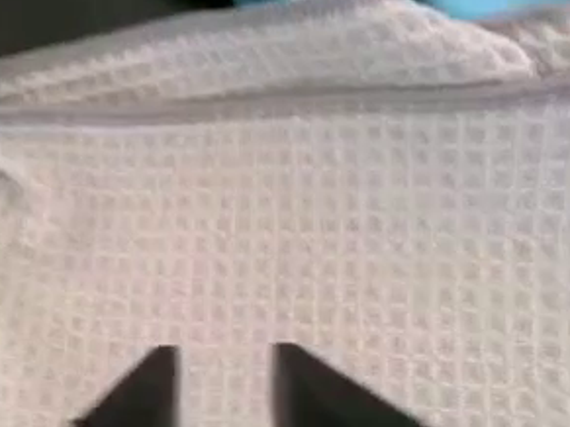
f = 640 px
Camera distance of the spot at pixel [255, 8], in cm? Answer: That's 21 cm.
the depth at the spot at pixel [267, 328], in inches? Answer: 8 in, roughly.
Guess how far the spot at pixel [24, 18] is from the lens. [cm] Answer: Around 25 cm.
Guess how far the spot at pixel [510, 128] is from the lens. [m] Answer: Roughly 0.21 m.
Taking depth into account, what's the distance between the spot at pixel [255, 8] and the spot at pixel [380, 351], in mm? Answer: Around 115 mm.
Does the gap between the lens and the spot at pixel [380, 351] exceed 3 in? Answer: yes
